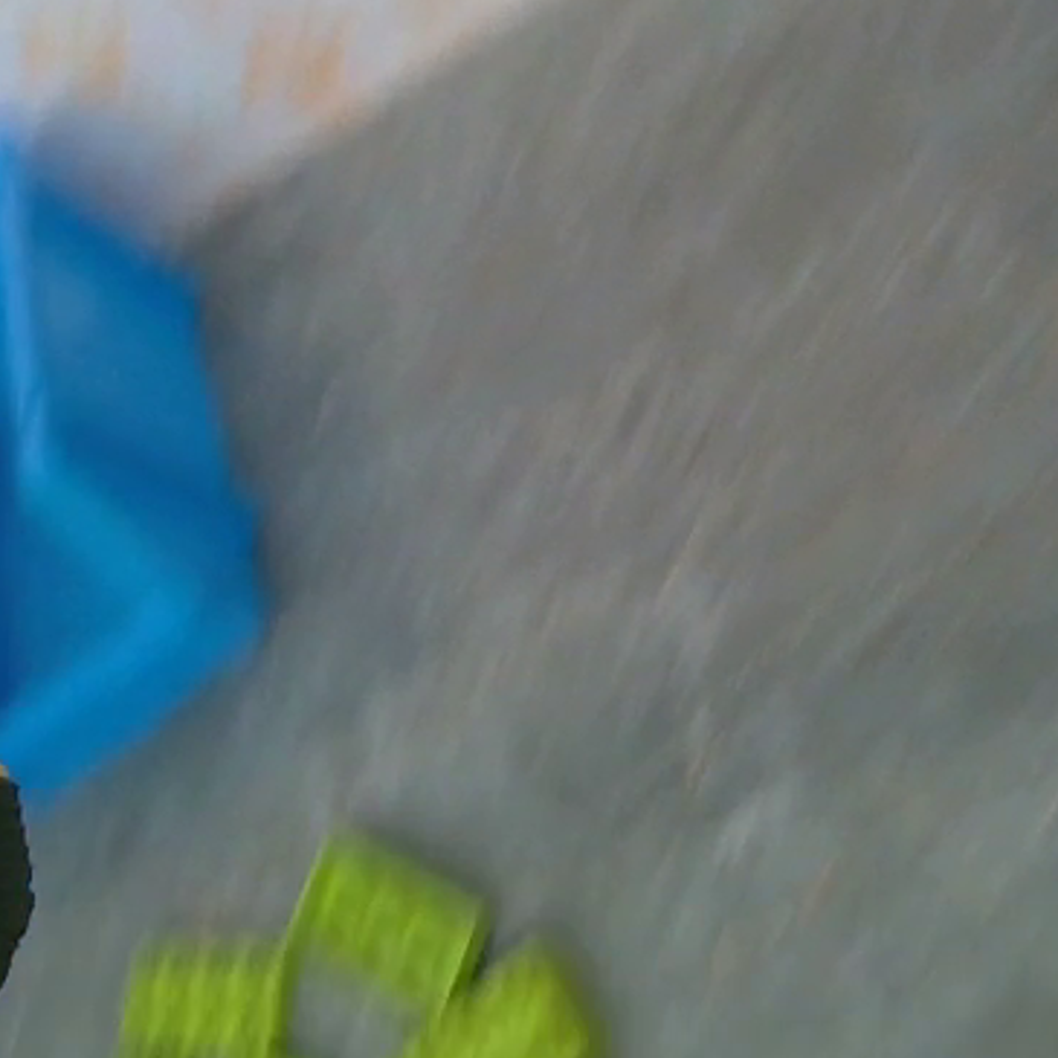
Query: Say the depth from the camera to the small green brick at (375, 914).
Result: 35 cm.
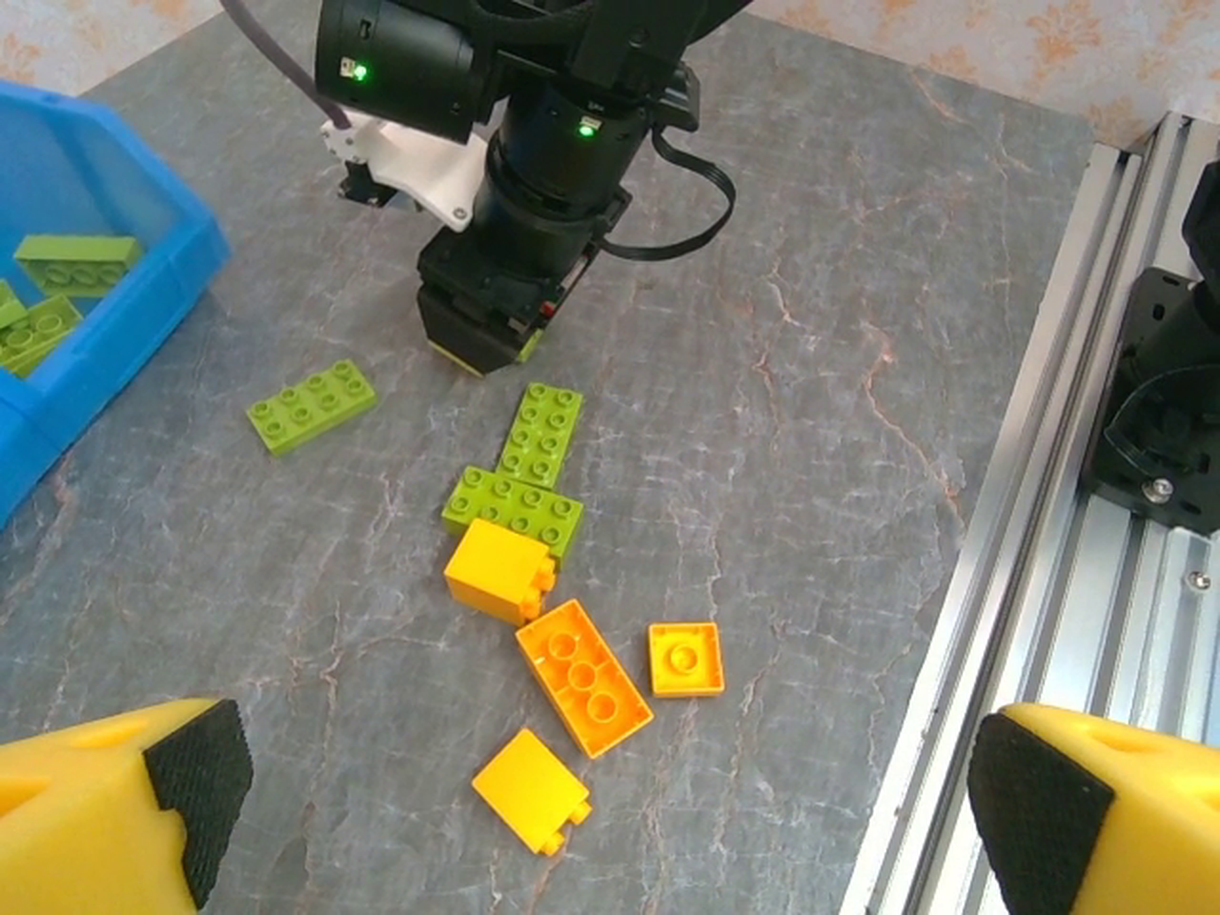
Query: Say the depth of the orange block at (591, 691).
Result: 33 cm.
